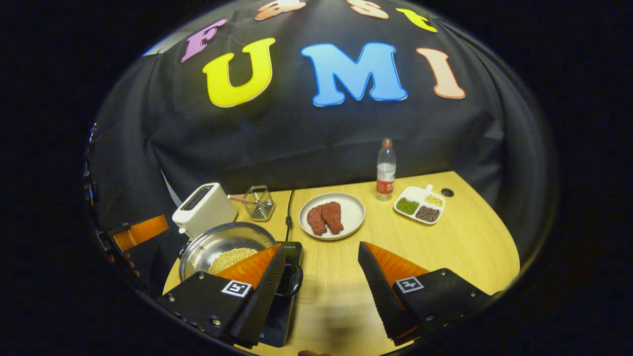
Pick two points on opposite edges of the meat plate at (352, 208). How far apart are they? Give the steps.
Real size ~ 20.9 cm
Edge pixels: (298, 216), (364, 216)
Apparent size = 364 - 298 = 66 px
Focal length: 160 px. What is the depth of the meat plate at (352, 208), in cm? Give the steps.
Depth = focal length * real size / apparent size = 160 * 20.9 / 66 = 50.7 cm
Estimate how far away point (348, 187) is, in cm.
64.6
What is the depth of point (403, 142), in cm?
53.3
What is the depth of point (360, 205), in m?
0.494
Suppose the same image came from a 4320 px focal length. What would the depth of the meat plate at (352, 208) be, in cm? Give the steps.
Depth = focal length * real size / apparent size = 4320 * 20.9 / 66 = 1368.0 cm
